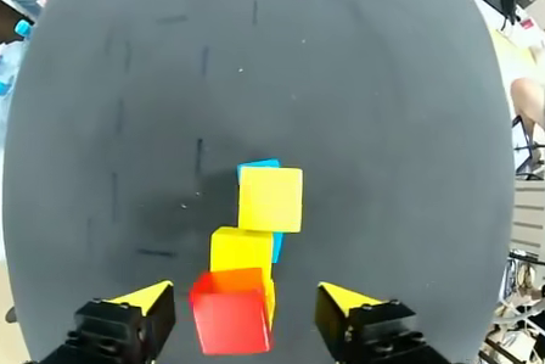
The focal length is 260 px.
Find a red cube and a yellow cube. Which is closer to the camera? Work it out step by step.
Red cube: at (228, 297), depth: about 9.4 cm
Yellow cube: at (271, 191), depth: about 12.2 cm
Depths: 9.4 < 12.2
Answer: red cube
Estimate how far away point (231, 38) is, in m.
0.212
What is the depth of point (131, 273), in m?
0.221
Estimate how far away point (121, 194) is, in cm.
22.1
